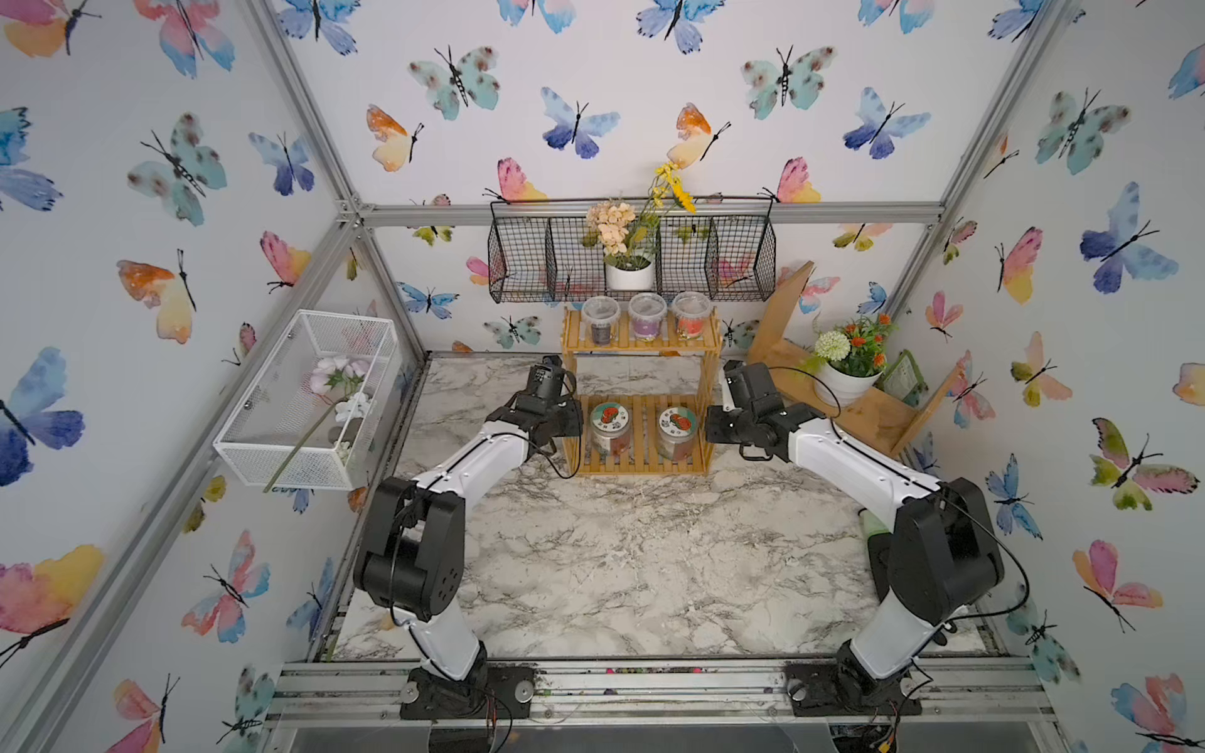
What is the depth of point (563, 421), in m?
0.822
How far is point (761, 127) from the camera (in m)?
0.852
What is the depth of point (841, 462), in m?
0.566
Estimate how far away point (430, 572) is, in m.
0.469
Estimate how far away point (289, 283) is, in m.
0.806
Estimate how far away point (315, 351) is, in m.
0.809
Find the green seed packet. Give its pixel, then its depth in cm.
(905, 381), 111.9 cm
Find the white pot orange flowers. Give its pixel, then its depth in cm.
(847, 366), 97.3 cm
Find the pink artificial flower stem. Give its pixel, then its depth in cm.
(335, 378), 75.8 cm
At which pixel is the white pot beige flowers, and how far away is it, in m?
(629, 238), 0.883 m
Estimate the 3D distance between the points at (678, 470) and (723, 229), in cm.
50.7
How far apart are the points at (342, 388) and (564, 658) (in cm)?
57.2
